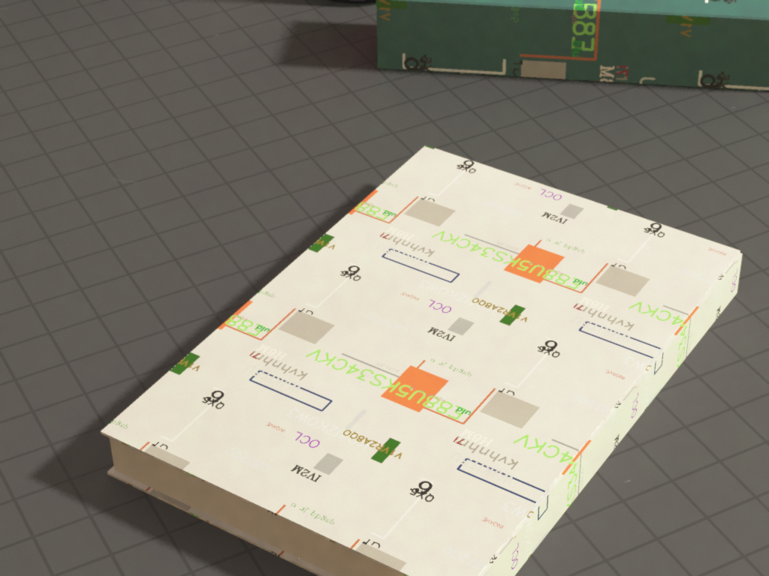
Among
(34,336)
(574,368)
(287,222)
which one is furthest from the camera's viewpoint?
(287,222)

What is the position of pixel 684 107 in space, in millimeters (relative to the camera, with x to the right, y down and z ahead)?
(130, -78, 745)

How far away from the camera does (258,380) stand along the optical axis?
577 millimetres

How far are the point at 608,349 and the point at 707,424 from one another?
0.04 m

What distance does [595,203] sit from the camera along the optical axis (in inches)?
25.81

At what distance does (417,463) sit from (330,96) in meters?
0.26

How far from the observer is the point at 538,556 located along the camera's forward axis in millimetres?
538

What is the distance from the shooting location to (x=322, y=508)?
1.736 feet

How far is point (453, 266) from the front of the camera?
2.053 feet

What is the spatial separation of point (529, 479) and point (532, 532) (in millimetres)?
17

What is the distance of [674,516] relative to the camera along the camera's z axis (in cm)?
55.1

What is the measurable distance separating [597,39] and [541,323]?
0.20 metres

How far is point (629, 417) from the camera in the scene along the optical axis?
0.58 metres

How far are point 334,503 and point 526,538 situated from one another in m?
0.06

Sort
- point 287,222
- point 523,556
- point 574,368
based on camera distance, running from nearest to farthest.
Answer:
point 523,556
point 574,368
point 287,222

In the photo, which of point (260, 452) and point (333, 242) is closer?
point (260, 452)

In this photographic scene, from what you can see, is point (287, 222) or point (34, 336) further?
point (287, 222)

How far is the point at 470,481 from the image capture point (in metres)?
0.54

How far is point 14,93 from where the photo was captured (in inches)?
30.10

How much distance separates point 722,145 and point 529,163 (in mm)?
82

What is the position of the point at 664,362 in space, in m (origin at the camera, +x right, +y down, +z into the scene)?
(0.096, 0.026, 0.592)

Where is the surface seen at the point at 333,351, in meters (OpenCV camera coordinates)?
(-0.017, 0.022, 0.589)
